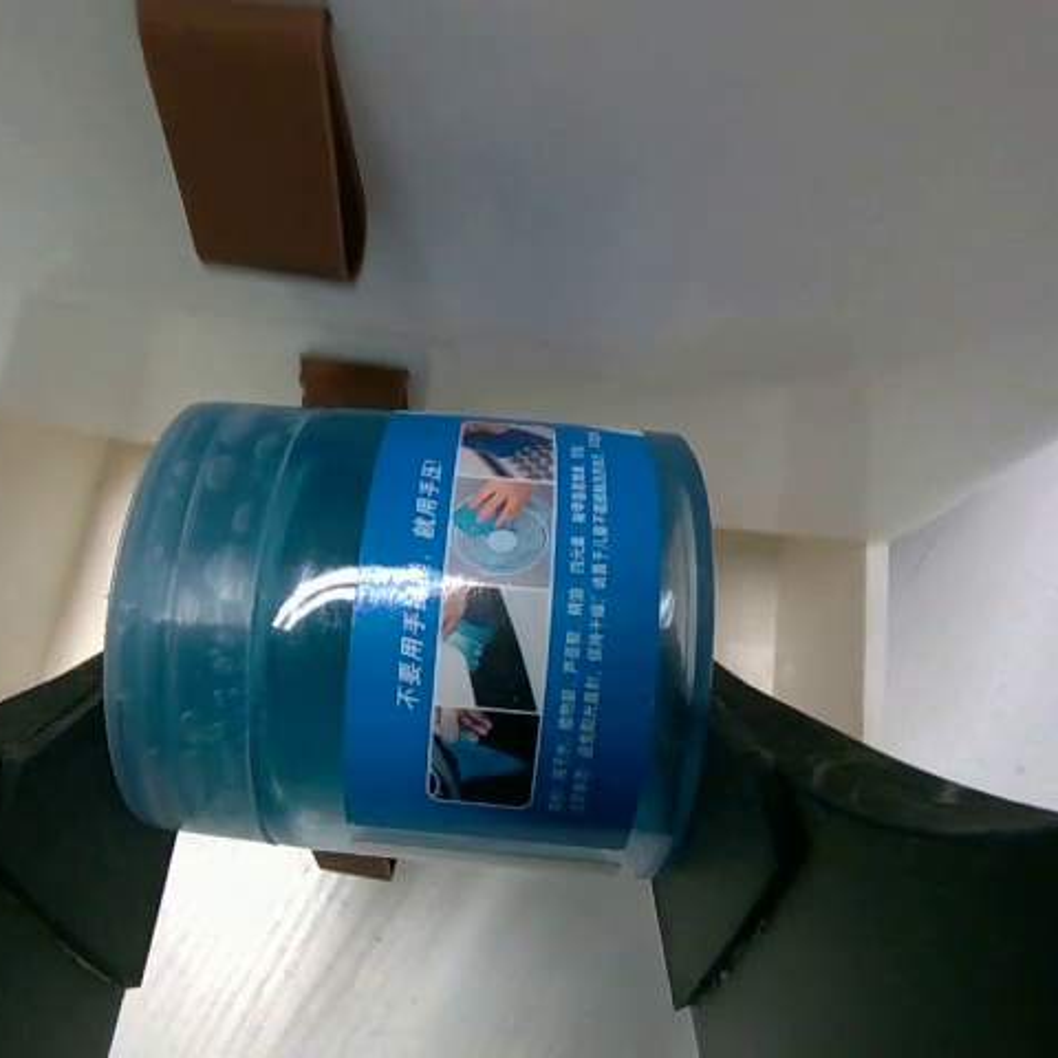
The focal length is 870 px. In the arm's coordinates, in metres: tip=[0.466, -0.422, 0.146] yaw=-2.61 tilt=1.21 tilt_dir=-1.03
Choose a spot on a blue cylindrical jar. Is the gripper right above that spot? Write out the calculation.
Blue cylindrical jar: pixel (404, 633)
Where the gripper would land: (412, 634)
Error right in the image ≈ 0.005 m
Error up in the image ≈ -0.013 m
Image right, in the arm's axes = (cos(yaw), sin(yaw)) = (cos(-2.61), sin(-2.61)) = (-0.862, -0.507)
Image up, in the arm's axes = (-sin(yaw), cos(yaw)) = (0.507, -0.862)
Move = error right * image right + error up * image up = 0.005 * (-0.862, -0.507) + (-0.013) * (0.507, -0.862) = (-0.011, 0.009) m
Target = tip + move = (0.466, -0.422) + (-0.011, 0.009) = (0.455, -0.413) m
Distance to move = sqrt((-0.011)^2 + 0.009^2) = 0.014 m
Lined up (within 0.02 m)? 0.014 < 0.02, so yes
